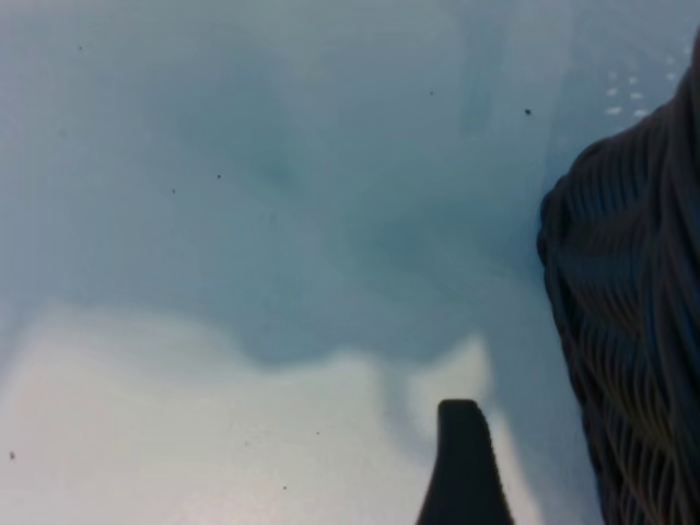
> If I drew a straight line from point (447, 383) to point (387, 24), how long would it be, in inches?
approx. 5.2 inches
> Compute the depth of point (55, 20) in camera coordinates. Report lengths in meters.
approx. 0.174 meters
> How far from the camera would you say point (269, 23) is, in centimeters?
approx. 19.1 centimeters
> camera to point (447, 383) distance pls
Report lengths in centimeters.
approx. 20.6 centimeters
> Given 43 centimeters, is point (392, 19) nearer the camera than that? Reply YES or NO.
YES
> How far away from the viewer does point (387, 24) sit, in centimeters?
approx. 20.2 centimeters
